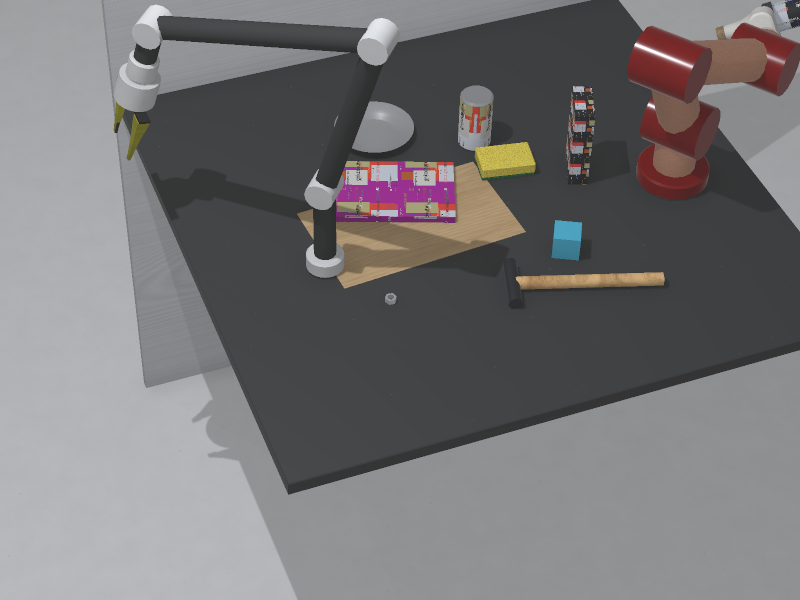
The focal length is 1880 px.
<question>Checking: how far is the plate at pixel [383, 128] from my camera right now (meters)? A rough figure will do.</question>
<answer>Along the camera's viewing axis, the plate at pixel [383, 128] is 3.8 m out.</answer>
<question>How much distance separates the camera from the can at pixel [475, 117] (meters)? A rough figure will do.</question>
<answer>Along the camera's viewing axis, the can at pixel [475, 117] is 3.7 m out.</answer>
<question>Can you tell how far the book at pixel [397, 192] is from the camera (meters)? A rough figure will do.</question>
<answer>The picture puts the book at pixel [397, 192] at a depth of 3.7 m.</answer>
